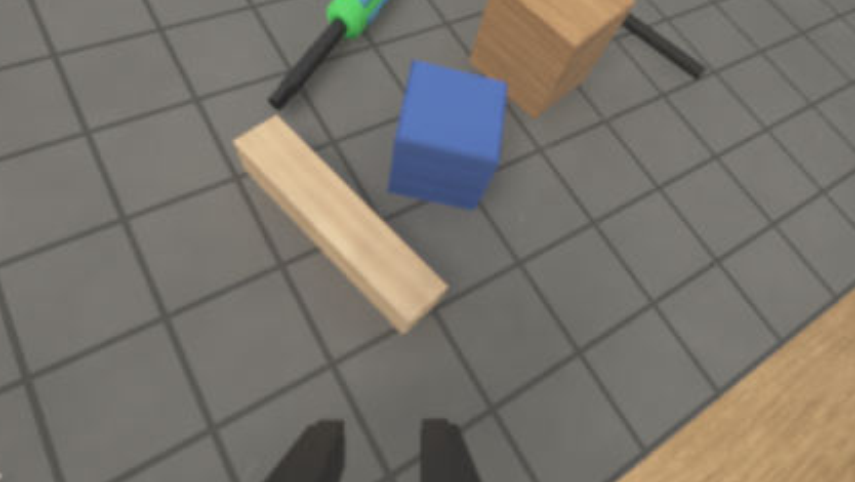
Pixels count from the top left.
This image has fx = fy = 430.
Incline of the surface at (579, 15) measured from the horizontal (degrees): 0
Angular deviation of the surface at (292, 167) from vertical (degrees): 90
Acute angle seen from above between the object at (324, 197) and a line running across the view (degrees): 45
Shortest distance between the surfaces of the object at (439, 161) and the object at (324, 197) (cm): 1.7
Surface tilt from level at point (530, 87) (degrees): 90
